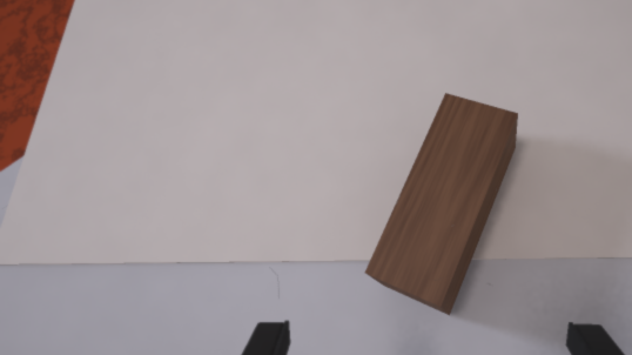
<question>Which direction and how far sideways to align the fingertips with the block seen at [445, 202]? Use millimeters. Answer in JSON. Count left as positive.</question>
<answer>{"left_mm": -15}</answer>
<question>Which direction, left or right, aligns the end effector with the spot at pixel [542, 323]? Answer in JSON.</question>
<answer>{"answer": "right"}</answer>
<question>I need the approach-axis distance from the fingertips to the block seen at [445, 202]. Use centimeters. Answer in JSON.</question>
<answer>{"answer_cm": 9.1}</answer>
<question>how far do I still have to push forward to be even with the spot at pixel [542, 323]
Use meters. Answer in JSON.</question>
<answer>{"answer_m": 0.087}</answer>
